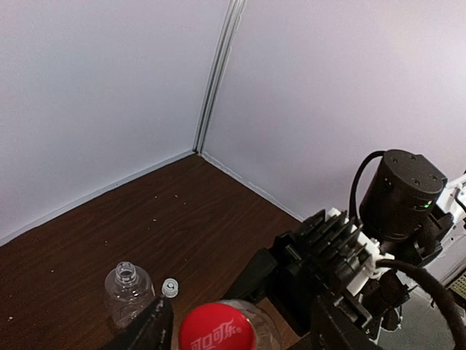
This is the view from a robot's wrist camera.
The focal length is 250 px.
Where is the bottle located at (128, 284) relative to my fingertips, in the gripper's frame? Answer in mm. 153mm to the left, 157mm down and 143mm forward
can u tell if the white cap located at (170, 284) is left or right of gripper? left
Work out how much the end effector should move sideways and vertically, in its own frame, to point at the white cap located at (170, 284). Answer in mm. 138mm to the left and 274mm down
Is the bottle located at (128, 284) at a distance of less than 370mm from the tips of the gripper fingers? yes
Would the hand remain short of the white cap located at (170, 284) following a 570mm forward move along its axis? no
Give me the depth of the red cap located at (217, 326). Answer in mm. 83mm
